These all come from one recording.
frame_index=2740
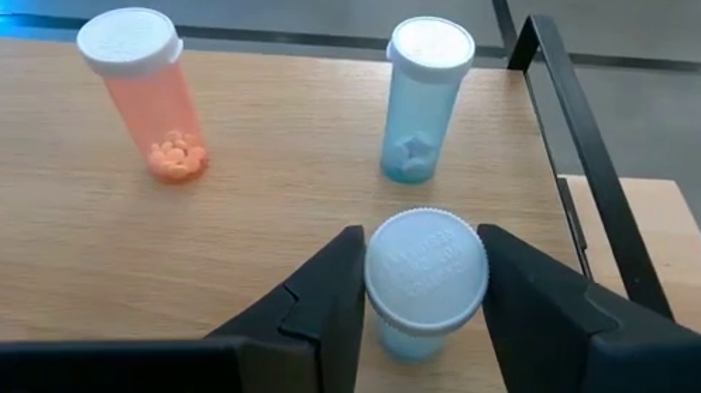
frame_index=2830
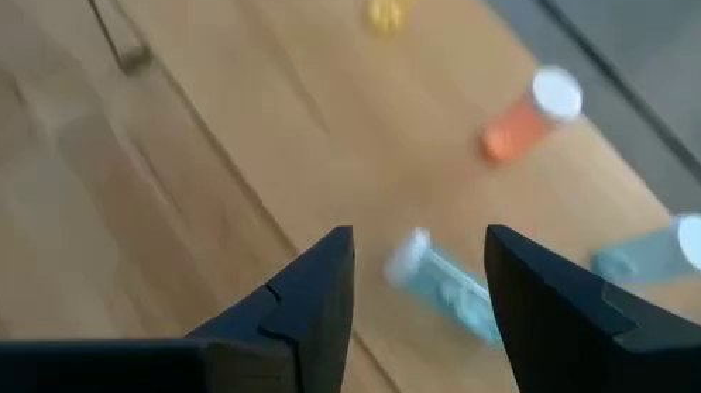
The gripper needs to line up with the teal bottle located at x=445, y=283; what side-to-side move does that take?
0.7 inches right
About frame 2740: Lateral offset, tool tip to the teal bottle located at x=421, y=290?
0.1 inches left
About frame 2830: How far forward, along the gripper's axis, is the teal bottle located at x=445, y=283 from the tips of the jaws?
3.5 inches
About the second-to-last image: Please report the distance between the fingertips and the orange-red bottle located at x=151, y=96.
3.8 inches
